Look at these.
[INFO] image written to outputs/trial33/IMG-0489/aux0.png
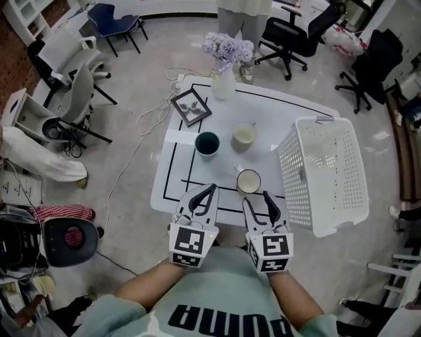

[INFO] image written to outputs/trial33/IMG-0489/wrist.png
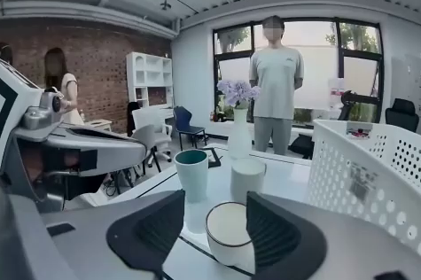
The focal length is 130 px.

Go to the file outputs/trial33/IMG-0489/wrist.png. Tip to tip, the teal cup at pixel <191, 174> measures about 14 cm.
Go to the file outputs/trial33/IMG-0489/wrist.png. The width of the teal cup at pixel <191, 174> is 6 cm.
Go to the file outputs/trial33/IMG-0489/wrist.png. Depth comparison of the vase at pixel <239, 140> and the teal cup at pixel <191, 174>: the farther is the vase.
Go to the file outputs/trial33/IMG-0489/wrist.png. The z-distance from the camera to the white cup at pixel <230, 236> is 14 cm.
